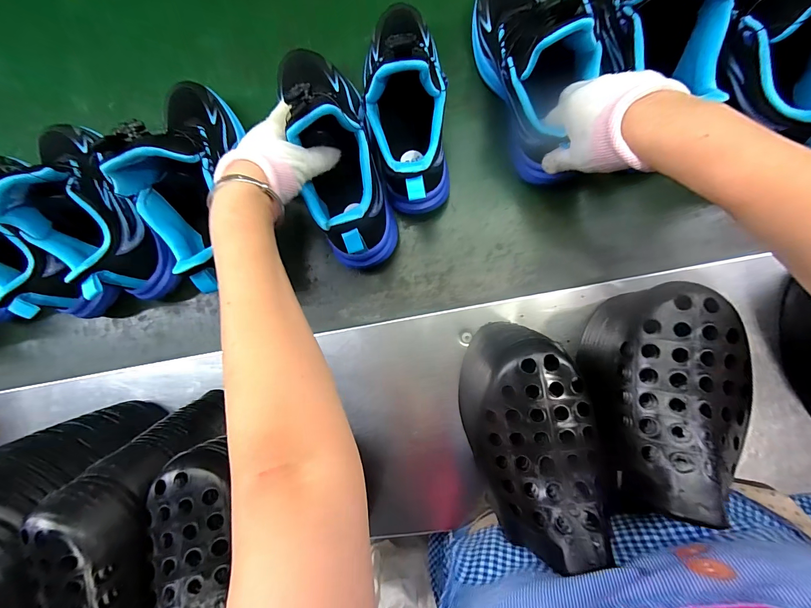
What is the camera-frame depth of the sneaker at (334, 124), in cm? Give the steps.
Edges: (300, 48), (366, 269)
Real span across the line of sight ≈ 22.9 cm
Span in the image = √((366 − 300)² + (269 − 48)²) = 231 px
Focal length ≈ 350 px
Depth = focal length × real span ÷ span in the image = 350 × 22.9 ÷ 231 = 34.7 cm
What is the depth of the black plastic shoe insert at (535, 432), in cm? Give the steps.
Edges: (500, 321), (574, 574)
Real span across the line of sight ≈ 18.0 cm
Span in the image = √((574 − 500)² + (574 − 321)²) = 264 px
Depth = focal length × real span ÷ span in the image = 350 × 18.0 ÷ 264 = 23.9 cm
